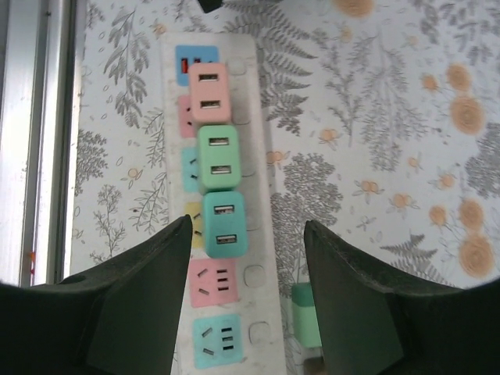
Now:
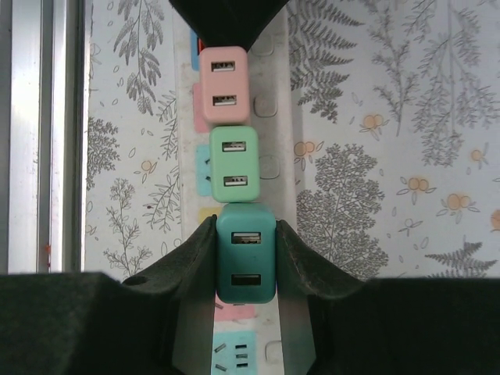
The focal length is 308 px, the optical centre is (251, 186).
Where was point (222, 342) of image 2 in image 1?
[208, 326]
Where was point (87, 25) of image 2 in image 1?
[79, 51]
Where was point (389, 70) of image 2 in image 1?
[339, 94]
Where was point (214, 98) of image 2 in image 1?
[201, 102]
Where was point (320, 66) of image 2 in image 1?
[284, 90]
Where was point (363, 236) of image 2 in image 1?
hidden
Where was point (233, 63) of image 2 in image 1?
[217, 75]
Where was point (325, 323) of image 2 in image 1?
on the gripper
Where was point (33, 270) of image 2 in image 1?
[16, 277]
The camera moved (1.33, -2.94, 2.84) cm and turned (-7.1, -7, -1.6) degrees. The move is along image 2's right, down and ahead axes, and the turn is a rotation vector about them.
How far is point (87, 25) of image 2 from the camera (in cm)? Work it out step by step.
Match in image 1: (79, 51)
Lens distortion: small
With the camera's turn undone = (79, 51) rotated by (7.1, 7, 1.6) degrees = (121, 8)
Parallax in x = 121 - 87 = 34 px
Pixels from centre = 121 - 251 = -130 px
Depth = (focal length * move right - pixels from centre * move ahead) / parallax = (308 * 1.33 - (-130) * 2.84) / 34 = (409.64 - (-369.2)) / 34 = 778.84 / 34 = 22.9 cm
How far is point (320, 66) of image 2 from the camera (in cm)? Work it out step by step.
Match in image 1: (284, 90)
Lens distortion: small
With the camera's turn undone = (284, 90) rotated by (7.1, 7, 1.6) degrees = (329, 45)
Parallax in y = 45 - 66 = -21 px
Pixels from centre = 45 - 186 = -141 px
Depth = (focal length * move down - pixels from centre * move ahead) / parallax = (308 * (-2.94) - (-141) * 2.84) / (-21) = (-905.52 - (-400.44)) / (-21) = -505.08 / (-21) = 24.1 cm
